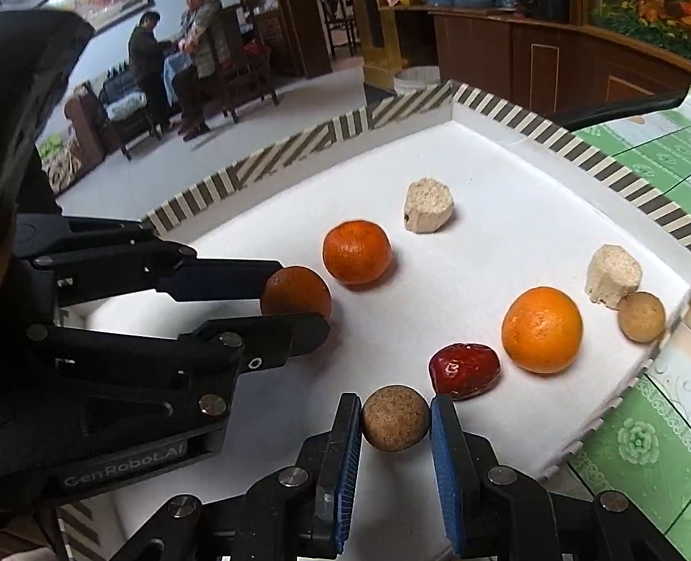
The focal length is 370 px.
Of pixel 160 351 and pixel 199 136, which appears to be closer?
pixel 160 351

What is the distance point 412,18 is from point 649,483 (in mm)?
2048

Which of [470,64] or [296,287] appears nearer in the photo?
[296,287]

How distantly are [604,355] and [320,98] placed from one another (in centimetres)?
294.9

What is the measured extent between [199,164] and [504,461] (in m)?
2.602

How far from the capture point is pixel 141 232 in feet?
0.471

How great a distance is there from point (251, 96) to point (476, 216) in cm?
323.0

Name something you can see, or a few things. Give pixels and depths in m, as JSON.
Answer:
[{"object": "red jujube", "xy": [464, 369], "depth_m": 0.129}, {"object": "cane chunk", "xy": [614, 275], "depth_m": 0.137}, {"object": "small brown longan", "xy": [395, 418], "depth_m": 0.106}]

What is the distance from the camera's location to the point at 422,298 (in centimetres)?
17.2

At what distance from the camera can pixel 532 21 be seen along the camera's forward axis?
36.06 inches

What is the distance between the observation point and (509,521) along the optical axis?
0.055 m

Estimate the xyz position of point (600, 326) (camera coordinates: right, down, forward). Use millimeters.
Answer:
(118, 19, 142)

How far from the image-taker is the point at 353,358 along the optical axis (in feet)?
0.519

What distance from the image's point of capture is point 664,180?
0.690 ft

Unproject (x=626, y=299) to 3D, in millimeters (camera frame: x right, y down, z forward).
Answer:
(126, 6, 132)

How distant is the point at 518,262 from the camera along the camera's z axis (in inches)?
6.89

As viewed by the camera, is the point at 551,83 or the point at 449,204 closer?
the point at 449,204

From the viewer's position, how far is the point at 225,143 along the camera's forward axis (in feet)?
8.051
